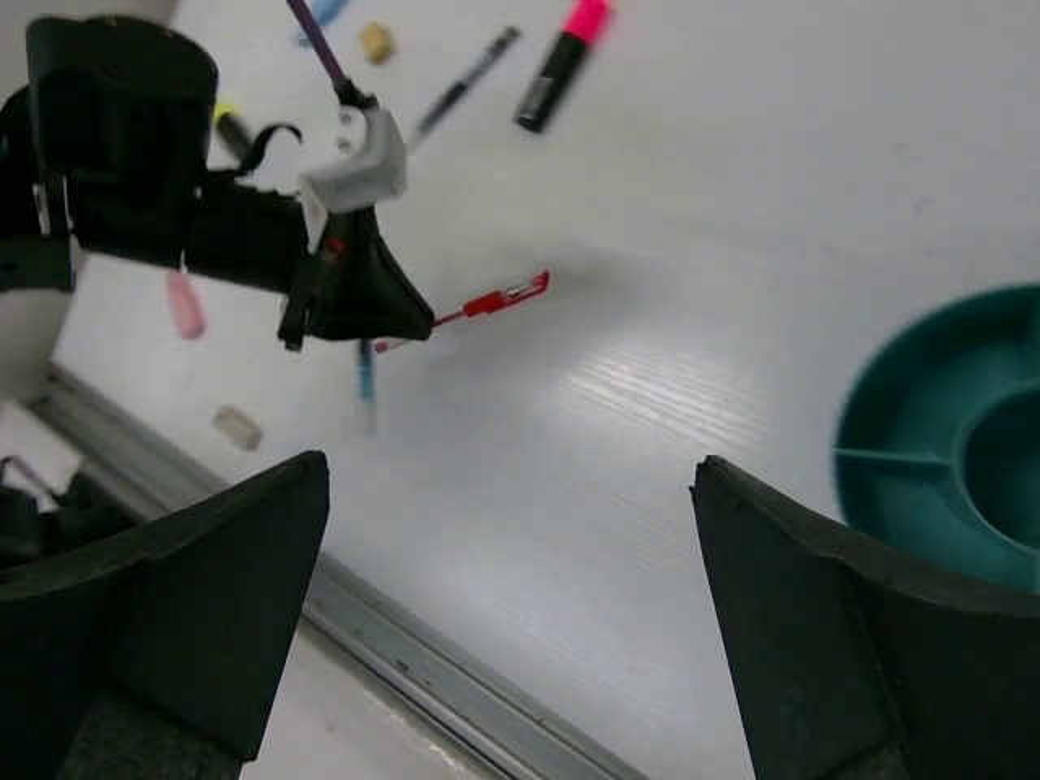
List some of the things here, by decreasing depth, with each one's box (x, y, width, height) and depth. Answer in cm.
- beige eraser: [213, 406, 50, 46], 58.6 cm
- beige eraser: [359, 23, 36, 42], 56.3 cm
- pink highlighter: [515, 0, 96, 133], 46.1 cm
- green divided tray: [835, 286, 205, 307], 31.2 cm

